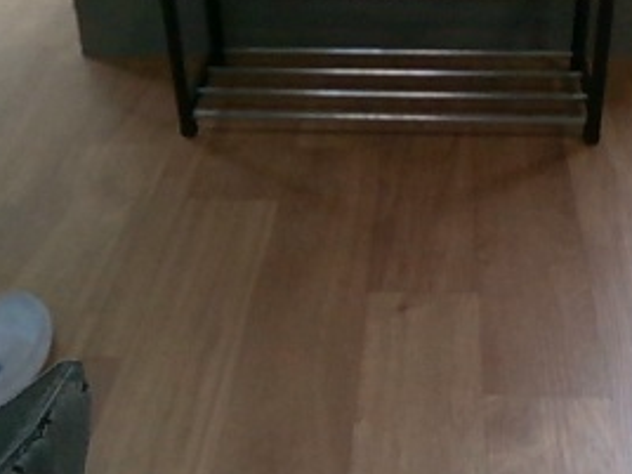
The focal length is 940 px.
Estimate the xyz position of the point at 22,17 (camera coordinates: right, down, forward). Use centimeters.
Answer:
(-45.8, -34.6, 150.2)

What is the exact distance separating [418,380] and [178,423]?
20.3 cm

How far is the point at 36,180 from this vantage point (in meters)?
1.101

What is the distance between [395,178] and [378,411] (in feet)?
1.162

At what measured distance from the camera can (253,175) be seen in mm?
1085

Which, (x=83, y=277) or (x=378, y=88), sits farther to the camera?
(x=378, y=88)

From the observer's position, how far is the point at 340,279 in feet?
3.033

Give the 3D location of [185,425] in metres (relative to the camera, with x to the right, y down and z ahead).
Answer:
(-0.105, 0.153, 0.788)

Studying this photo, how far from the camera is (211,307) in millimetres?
904

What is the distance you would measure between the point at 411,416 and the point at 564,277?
0.767 feet

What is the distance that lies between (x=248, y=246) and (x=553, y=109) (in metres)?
0.450

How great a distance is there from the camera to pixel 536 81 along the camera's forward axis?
1238mm

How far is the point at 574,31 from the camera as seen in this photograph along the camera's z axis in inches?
48.75

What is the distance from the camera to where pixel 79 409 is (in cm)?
9.8

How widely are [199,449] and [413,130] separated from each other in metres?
0.533

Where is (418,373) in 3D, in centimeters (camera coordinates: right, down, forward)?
(8.9, 11.7, 81.2)

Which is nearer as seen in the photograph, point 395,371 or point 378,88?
point 395,371

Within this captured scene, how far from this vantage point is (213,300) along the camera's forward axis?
2.987 ft

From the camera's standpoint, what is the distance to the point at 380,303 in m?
0.891

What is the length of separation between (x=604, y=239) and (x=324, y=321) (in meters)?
0.307
